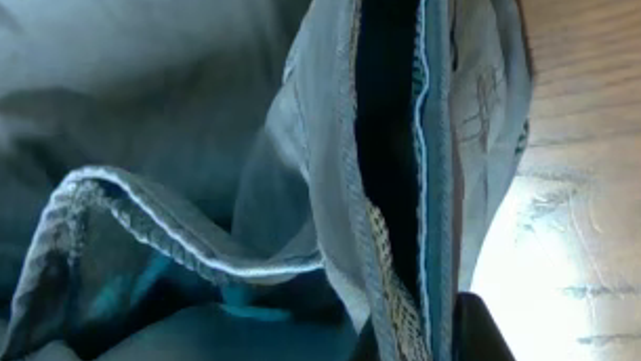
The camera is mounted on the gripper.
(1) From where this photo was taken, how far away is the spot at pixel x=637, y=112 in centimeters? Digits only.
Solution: 26.3
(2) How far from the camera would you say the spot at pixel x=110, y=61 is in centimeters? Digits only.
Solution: 31.5
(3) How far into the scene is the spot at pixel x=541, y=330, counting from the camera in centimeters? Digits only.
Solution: 30.2
